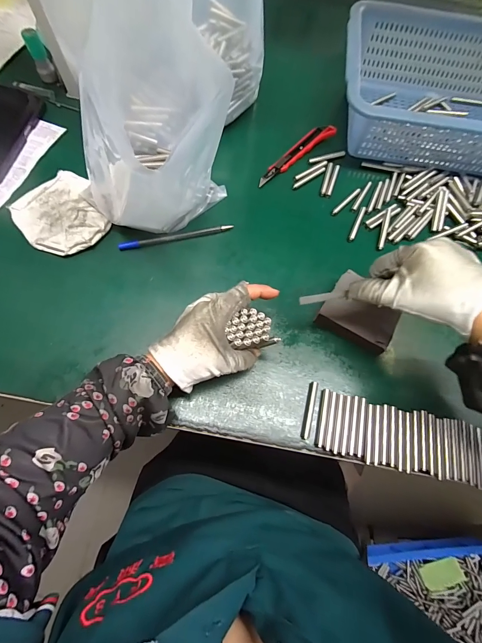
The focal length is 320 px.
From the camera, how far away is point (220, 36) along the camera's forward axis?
417mm

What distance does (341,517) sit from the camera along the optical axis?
49.1 centimetres

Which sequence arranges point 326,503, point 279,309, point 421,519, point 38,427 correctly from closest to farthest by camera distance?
point 38,427 < point 279,309 < point 326,503 < point 421,519

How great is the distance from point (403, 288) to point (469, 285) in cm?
4.5

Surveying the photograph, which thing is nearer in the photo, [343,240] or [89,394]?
[89,394]

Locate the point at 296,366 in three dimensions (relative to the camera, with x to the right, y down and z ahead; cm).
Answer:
(6.1, 5.0, 35.2)

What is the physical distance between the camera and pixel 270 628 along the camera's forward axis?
183 mm

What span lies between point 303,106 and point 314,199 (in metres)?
0.573

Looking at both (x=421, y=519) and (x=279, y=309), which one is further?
(x=421, y=519)

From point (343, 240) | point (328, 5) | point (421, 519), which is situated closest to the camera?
point (343, 240)

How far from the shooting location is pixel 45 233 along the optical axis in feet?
1.277

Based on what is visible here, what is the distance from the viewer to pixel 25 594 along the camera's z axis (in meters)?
0.211

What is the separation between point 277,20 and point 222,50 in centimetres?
45.6

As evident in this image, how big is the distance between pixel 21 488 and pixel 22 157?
43.0 centimetres

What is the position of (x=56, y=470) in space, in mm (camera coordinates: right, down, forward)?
(-139, 112, 241)

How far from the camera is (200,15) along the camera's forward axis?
42.5 cm

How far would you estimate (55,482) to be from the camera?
24.0cm

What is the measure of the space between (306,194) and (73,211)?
304 mm

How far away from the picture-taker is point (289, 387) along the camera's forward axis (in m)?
0.343

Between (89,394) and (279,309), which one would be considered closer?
(89,394)

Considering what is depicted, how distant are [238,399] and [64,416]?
160 millimetres

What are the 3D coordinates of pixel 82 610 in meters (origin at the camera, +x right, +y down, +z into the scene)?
(-0.105, 0.192, 0.213)

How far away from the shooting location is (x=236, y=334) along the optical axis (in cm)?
30.8
